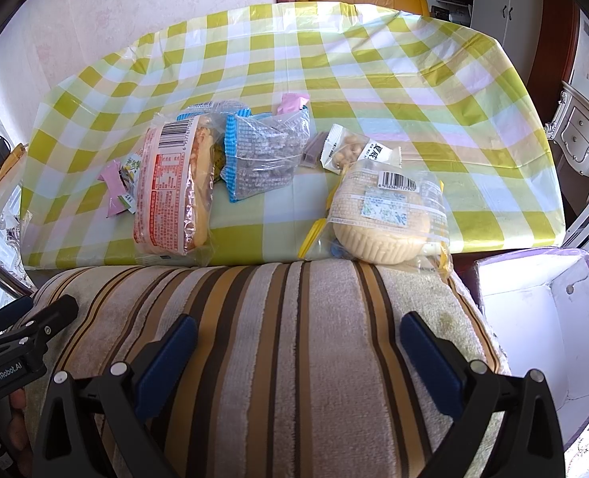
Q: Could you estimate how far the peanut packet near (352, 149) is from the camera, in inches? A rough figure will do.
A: about 9 in
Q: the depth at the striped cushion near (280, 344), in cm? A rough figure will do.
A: about 10 cm
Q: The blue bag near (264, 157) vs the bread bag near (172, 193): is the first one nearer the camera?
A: no
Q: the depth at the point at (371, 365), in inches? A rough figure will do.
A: about 3 in
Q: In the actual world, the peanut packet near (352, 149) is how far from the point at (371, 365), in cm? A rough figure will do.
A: about 20 cm
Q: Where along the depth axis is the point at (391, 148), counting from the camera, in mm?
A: about 249 mm
